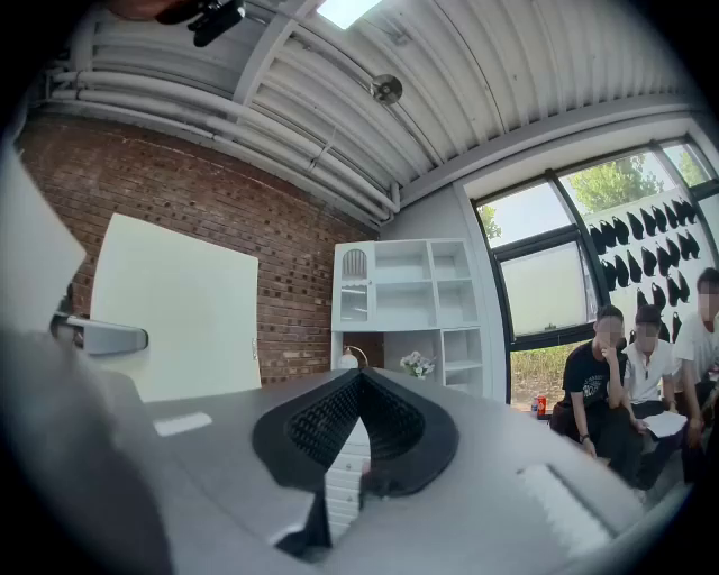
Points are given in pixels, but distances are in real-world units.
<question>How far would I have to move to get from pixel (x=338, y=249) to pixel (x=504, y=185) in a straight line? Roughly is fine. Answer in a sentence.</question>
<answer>That's roughly 183 cm.</answer>
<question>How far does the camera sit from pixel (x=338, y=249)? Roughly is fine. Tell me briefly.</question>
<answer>About 123 cm from the camera.</answer>
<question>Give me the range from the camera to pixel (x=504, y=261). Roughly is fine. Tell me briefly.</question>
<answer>Close to 131 cm.</answer>
